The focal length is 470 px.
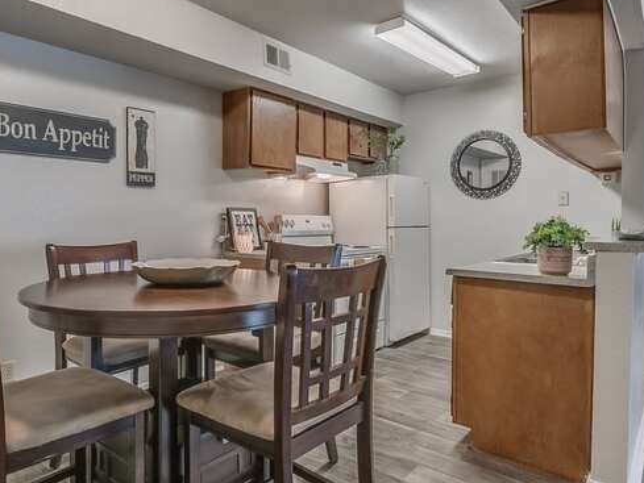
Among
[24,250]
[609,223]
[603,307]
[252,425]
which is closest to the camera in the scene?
[252,425]

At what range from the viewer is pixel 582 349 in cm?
195

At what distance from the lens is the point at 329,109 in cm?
393

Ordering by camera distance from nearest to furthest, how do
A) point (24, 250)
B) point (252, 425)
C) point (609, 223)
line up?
point (252, 425), point (24, 250), point (609, 223)

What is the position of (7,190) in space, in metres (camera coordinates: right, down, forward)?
(-1.62, -0.26, 2.30)

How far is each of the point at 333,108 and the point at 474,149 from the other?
135cm

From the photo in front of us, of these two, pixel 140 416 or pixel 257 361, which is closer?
pixel 140 416

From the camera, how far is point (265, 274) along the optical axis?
2165mm

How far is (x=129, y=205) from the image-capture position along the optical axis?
285 centimetres

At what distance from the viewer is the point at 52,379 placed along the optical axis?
1477 mm

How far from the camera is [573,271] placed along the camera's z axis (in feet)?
7.29

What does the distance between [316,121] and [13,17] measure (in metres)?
2.26

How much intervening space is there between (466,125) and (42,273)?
3565 millimetres

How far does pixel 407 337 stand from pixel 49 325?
3340mm

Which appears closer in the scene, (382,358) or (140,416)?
(140,416)

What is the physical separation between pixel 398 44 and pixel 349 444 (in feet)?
8.08

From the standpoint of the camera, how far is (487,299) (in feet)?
7.15

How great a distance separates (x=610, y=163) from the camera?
3371 millimetres

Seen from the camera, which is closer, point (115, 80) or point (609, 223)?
point (115, 80)

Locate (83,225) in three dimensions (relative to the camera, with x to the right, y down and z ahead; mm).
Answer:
(-1390, -92, 2635)

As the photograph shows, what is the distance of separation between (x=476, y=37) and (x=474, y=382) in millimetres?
2249

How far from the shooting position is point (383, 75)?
3.95 metres

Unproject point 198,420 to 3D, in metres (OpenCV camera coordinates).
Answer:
(-0.38, 0.54, 1.41)
